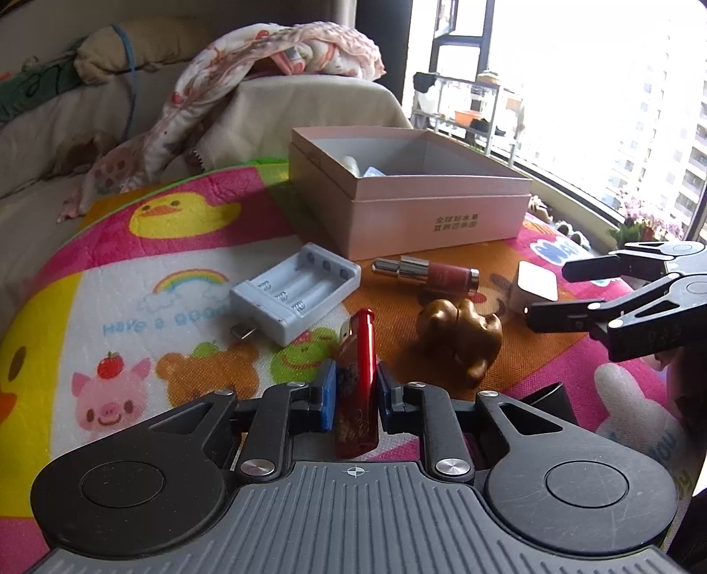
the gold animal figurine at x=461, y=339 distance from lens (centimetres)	17
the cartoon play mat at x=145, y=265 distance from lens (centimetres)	22
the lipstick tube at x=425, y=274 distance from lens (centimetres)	22
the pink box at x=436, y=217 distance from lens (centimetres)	26
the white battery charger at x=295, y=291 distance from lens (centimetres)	21
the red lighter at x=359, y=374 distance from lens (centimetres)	13
